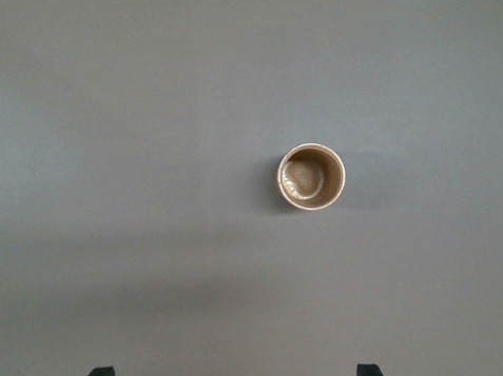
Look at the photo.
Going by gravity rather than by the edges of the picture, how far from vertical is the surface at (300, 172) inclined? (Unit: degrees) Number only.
82

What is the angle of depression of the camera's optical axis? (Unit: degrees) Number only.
87

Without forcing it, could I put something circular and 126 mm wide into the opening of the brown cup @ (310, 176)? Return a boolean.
False

